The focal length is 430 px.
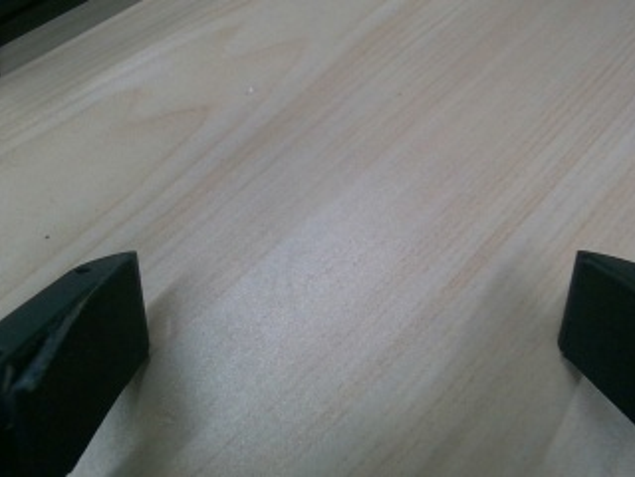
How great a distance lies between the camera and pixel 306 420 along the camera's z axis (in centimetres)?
11.4

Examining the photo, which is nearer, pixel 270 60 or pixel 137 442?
pixel 137 442

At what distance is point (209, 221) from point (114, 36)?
4.39 inches

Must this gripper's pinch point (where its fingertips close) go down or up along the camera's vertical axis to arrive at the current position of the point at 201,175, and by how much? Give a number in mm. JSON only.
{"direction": "up", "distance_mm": 30}

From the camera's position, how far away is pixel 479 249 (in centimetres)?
13.7

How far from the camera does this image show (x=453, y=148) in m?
0.157

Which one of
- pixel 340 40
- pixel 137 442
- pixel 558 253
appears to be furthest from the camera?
pixel 340 40

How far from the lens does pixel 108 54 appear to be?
0.187 m

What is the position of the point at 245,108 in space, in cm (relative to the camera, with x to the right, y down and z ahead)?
(-2.9, -5.1, 17.0)

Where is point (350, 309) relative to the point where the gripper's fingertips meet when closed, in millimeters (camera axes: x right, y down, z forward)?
(2, 14, 16)

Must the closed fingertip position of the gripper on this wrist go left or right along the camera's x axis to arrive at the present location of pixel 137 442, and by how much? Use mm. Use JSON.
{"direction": "left", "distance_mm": 47}

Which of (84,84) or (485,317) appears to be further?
(84,84)

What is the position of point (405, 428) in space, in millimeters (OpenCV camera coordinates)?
(23, 50, 113)

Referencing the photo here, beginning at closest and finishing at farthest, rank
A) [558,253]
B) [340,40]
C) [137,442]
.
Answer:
[137,442] → [558,253] → [340,40]

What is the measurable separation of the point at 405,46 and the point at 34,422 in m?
0.179

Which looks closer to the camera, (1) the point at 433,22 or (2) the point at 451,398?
(2) the point at 451,398

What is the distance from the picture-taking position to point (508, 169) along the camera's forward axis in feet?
0.495

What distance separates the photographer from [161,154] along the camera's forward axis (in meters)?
0.161

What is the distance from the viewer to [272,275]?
0.135 meters

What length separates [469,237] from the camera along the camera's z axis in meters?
0.139

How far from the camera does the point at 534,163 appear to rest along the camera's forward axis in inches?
5.96

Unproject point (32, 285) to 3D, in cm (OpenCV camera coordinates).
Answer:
(-9.0, 1.5, 13.4)

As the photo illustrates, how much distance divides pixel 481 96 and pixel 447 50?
0.028 metres

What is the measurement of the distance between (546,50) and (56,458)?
0.690 feet

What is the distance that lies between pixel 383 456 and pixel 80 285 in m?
0.083

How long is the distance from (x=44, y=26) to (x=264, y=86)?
11.6cm

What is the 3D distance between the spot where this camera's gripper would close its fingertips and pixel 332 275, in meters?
0.022
